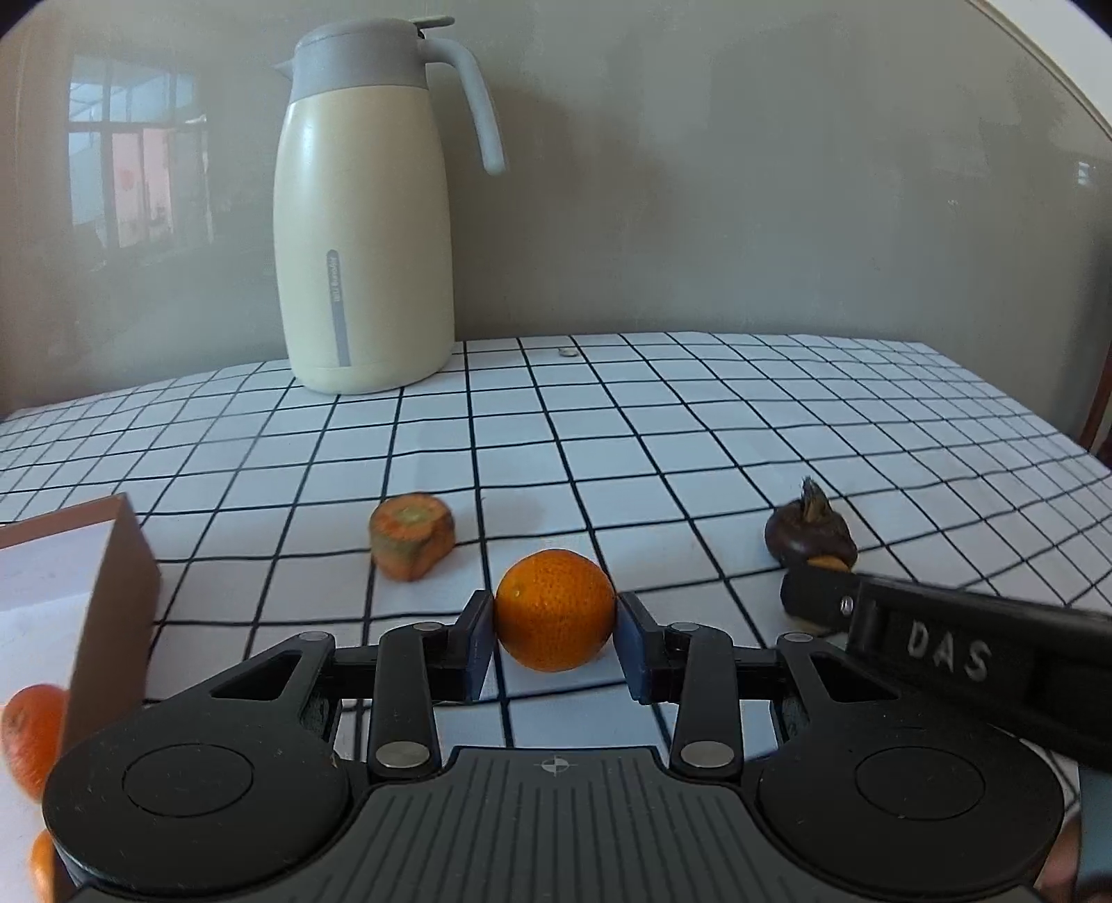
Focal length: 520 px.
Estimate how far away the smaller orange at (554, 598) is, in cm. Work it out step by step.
Actual size ≈ 3.3 cm
Edge pixels: (554, 549), (554, 671)
Size in the image = 671 − 549 = 122 px
Depth = focal length × actual size ÷ size in the image = 520 × 3.3 ÷ 122 = 14.1 cm
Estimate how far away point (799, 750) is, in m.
0.06
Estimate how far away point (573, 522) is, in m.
0.23
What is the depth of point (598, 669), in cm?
16.1
